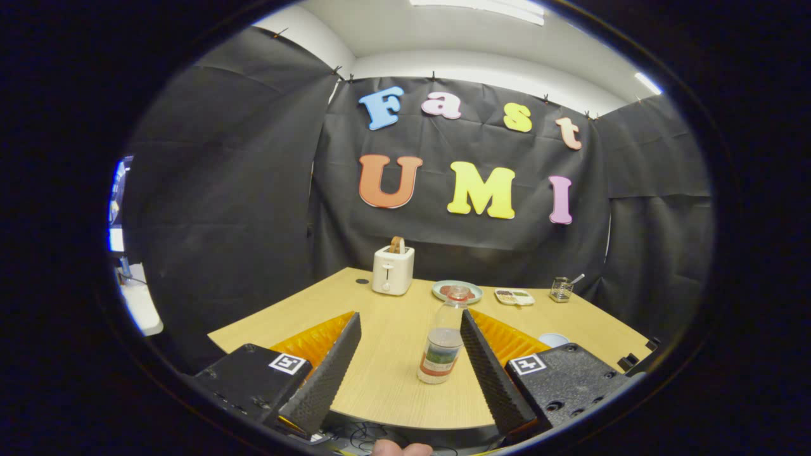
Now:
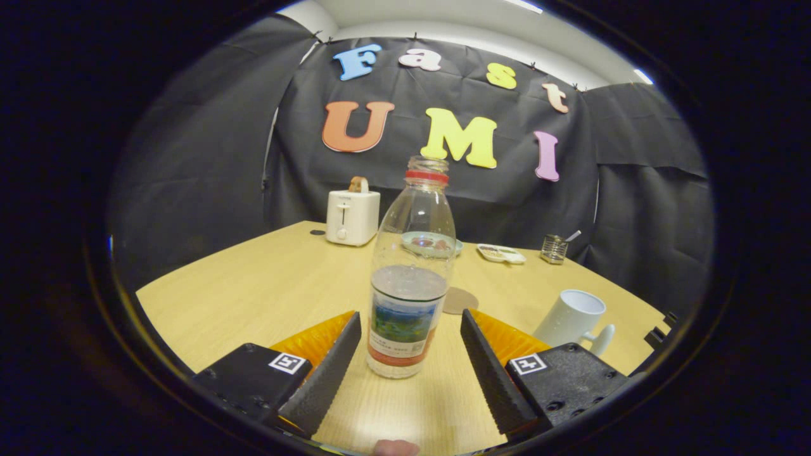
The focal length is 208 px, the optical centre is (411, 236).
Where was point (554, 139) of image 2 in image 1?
[567, 182]
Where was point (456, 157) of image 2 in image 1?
[478, 211]
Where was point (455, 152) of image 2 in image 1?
[478, 206]
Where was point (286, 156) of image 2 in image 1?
[327, 207]
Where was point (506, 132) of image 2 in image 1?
[523, 179]
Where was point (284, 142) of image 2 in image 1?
[323, 193]
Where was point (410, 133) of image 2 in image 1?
[438, 189]
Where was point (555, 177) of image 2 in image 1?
[568, 220]
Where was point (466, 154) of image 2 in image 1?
[487, 207]
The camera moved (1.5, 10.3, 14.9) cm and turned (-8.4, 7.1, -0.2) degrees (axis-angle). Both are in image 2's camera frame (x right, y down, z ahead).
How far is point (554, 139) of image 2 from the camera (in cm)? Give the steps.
In image 1: (567, 182)
Lens distortion: too large to triangulate
Depth by eye ≈ 82.3 cm
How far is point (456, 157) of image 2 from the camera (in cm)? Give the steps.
In image 1: (478, 211)
Lens distortion: too large to triangulate
Depth by eye ≈ 81.2 cm
